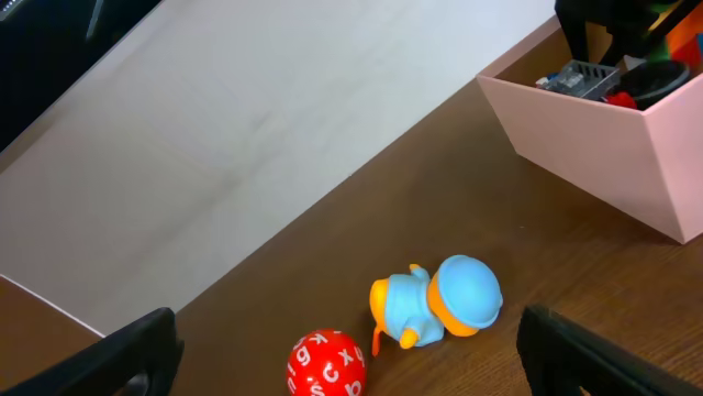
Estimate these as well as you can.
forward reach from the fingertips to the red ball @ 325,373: 10.7 cm
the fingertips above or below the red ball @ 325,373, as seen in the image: above
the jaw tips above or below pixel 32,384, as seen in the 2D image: above
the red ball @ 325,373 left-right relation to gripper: left
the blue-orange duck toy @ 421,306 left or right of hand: right
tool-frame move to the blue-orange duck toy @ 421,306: right 5.4 cm; down 12.4 cm; forward 14.0 cm
